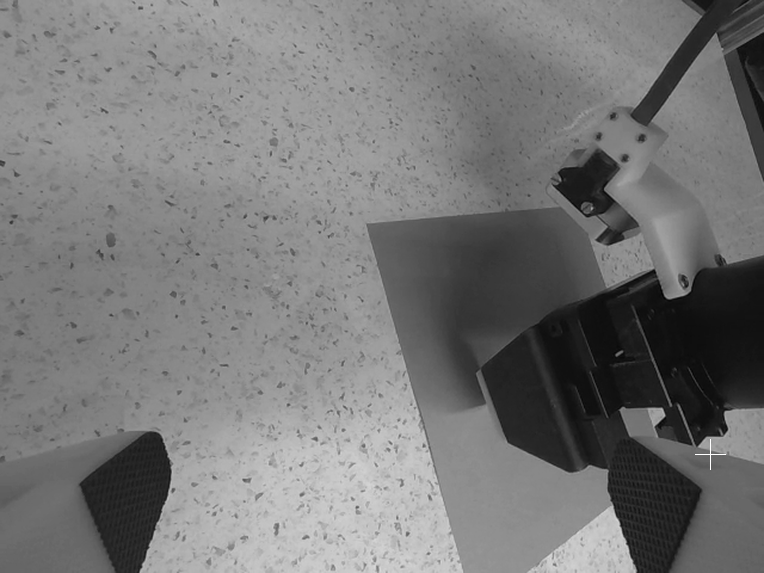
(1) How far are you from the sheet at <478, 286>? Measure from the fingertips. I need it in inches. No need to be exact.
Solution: 7 in
